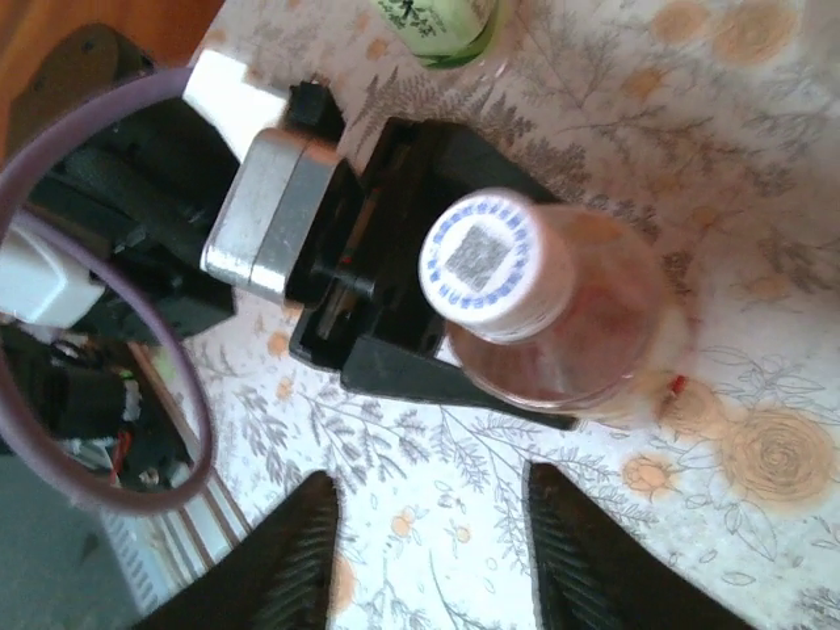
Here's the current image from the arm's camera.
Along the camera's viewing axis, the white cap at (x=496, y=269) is 0.107m out.
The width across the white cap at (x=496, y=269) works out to 0.034m.
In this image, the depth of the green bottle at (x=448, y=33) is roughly 0.299m.
